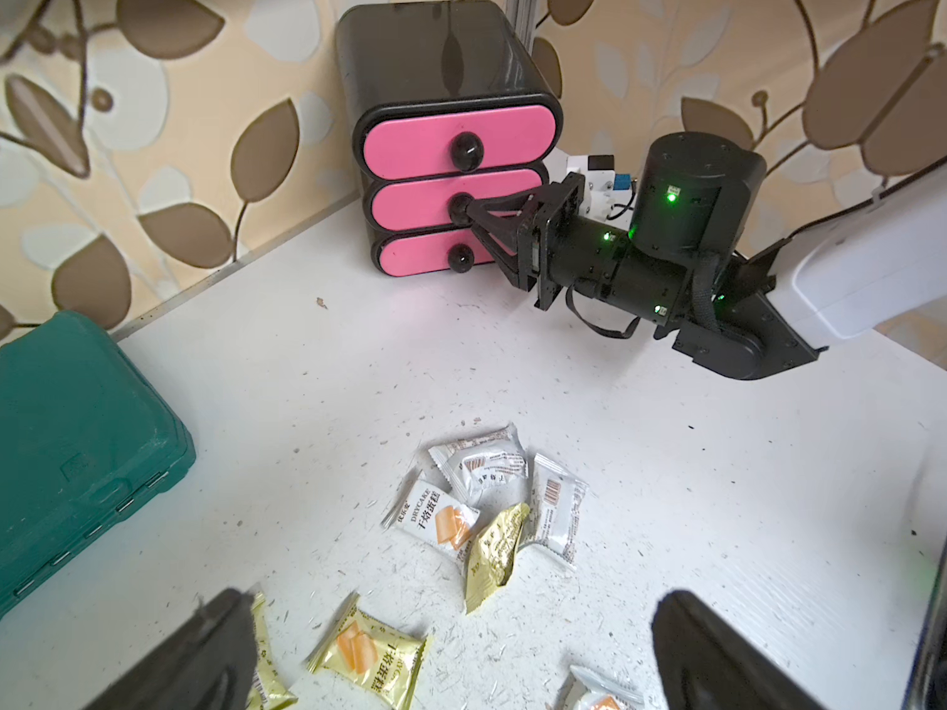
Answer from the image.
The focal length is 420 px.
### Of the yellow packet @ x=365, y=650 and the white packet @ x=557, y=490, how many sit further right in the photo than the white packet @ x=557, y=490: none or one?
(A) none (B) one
(A)

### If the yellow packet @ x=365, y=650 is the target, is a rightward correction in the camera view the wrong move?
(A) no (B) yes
(B)

